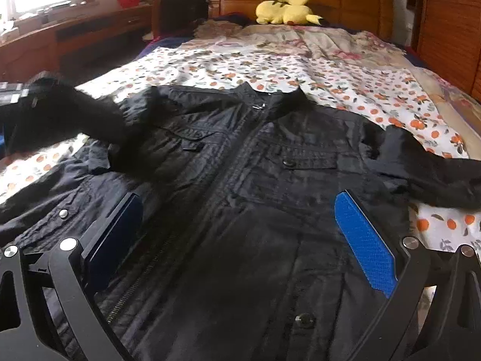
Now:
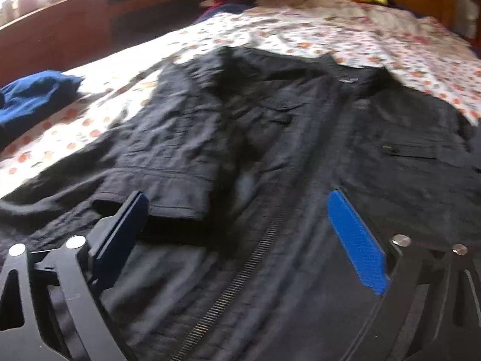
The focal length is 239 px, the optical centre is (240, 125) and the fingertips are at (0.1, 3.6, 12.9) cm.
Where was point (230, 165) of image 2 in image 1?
[146, 187]
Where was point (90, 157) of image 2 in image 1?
[45, 186]
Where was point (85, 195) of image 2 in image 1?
[41, 215]
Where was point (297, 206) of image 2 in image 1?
[195, 216]
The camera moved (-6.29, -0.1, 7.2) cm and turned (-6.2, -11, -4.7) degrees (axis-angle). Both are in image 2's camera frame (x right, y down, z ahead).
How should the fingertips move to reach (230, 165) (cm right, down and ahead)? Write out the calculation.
In image 1: (146, 187)
Lens distortion: too large to triangulate
Depth by eye ≈ 24.6 cm
Right of the camera = (x − centre x) × depth ÷ focal length = (230 − 240) × 24.6 ÷ 239 = -1.0 cm
Down from the camera = (y − centre y) × depth ÷ focal length = (165 − 125) × 24.6 ÷ 239 = 4.1 cm
Offset = (right, down, depth) − fingertips = (-1.0, 4.1, 24.6) − (0.1, 3.6, 12.9) = (-1.1, 0.5, 11.7) cm
If I closed now, would that point be between the fingertips? no
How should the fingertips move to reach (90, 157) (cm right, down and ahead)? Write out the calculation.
In image 1: (45, 186)
Lens distortion: too large to triangulate
Depth by eye ≈ 26.3 cm
Right of the camera ≈ -19.4 cm
Down from the camera ≈ 4.1 cm
Offset = (right, down, depth) − fingertips = (-19.4, 4.1, 26.3) − (0.1, 3.6, 12.9) = (-19.5, 0.5, 13.4) cm
If I closed now, would that point be between the fingertips? no
